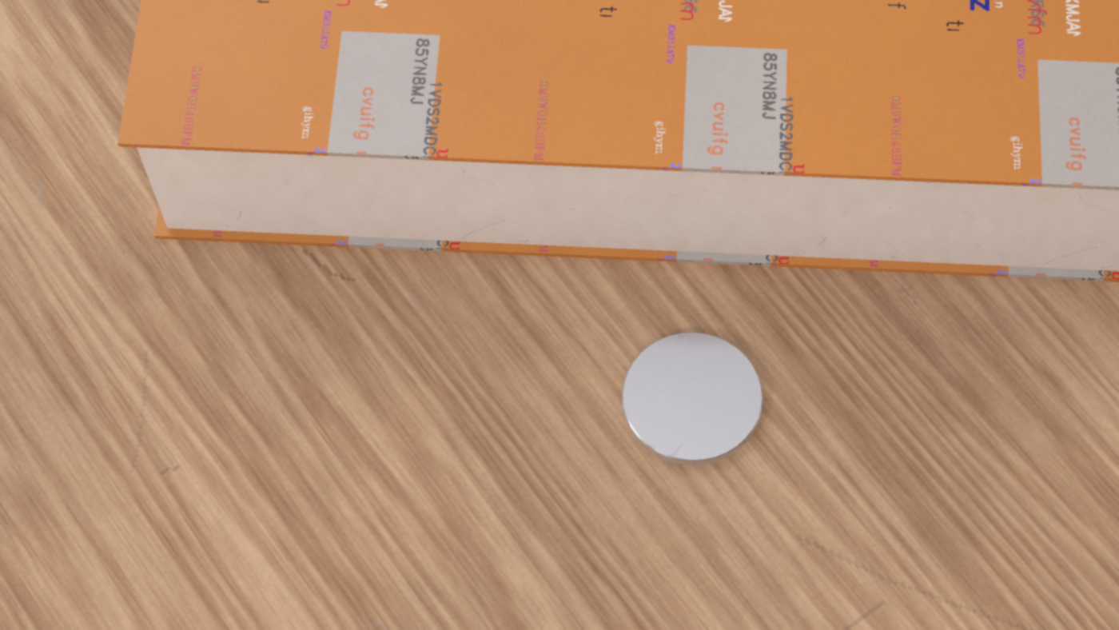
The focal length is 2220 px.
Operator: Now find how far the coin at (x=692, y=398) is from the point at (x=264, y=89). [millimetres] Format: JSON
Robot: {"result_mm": 82}
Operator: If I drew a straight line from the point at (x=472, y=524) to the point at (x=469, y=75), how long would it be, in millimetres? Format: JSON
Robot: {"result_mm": 69}
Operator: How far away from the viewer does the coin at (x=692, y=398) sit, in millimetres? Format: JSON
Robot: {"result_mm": 348}
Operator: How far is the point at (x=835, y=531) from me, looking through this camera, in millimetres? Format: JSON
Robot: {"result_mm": 340}
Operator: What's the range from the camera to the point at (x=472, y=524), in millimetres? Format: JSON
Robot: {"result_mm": 342}
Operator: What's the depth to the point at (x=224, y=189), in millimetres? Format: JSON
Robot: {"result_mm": 350}
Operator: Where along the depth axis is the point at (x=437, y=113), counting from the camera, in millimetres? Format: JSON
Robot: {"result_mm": 337}
